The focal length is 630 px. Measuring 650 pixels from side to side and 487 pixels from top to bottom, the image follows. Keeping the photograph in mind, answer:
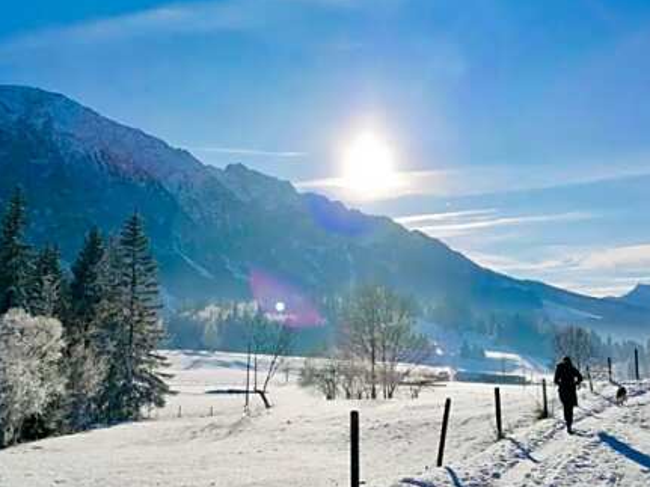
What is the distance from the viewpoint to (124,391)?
57263mm

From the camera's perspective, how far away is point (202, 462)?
26591 mm

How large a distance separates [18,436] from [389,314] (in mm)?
41046

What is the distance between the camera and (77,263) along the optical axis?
6190 cm

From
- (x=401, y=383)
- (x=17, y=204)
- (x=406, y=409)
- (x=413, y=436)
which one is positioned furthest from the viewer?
(x=401, y=383)

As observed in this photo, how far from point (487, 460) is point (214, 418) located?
34611 mm

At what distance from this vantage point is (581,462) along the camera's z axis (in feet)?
50.1

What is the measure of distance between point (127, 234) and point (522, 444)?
162ft

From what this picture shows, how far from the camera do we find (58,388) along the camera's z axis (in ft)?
140

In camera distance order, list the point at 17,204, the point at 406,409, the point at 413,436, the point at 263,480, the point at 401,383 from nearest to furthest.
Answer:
the point at 263,480 < the point at 413,436 < the point at 406,409 < the point at 17,204 < the point at 401,383

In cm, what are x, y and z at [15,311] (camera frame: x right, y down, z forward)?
(-2024, 443, 4137)

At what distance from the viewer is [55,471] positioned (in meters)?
26.6

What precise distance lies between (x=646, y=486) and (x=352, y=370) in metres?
57.1

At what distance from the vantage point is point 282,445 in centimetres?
3001

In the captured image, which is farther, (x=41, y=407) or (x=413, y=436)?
(x=41, y=407)

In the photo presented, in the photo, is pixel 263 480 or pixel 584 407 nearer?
pixel 263 480

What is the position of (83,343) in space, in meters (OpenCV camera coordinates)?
(-19.83, 8.17, 51.98)

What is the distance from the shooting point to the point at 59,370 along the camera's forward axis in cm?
4787

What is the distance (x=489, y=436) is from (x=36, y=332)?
3049 centimetres

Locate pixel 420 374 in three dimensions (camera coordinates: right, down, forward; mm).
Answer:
(11691, 16118, 77882)

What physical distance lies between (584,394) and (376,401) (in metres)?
16.0

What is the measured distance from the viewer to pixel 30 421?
141 ft

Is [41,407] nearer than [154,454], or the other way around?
[154,454]
